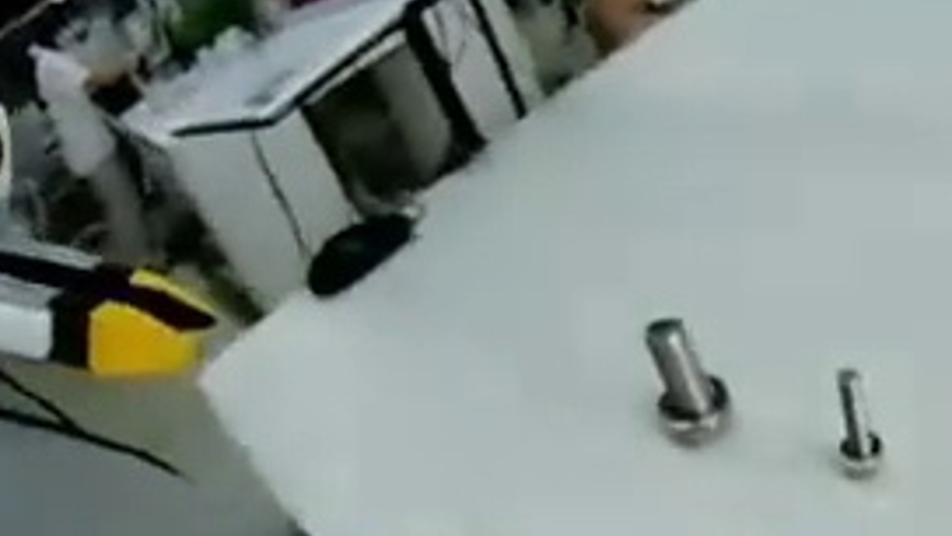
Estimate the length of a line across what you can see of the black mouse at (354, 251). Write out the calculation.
Real size ≈ 11.2 cm
Endpoints: (308, 286), (404, 215)
Apparent size = sqrt((404 - 308)^2 + (286 - 215)^2) = 119 px
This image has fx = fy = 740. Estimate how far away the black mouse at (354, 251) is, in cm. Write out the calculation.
Distance = focal length * real size / apparent size = 740 * 11.2 / 119 = 69.6 cm
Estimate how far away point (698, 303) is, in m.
0.444
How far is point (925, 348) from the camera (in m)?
0.342
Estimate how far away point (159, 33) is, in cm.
377.5
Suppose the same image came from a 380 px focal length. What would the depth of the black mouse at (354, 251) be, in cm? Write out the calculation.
Distance = focal length * real size / apparent size = 380 * 11.2 / 119 = 35.8 cm
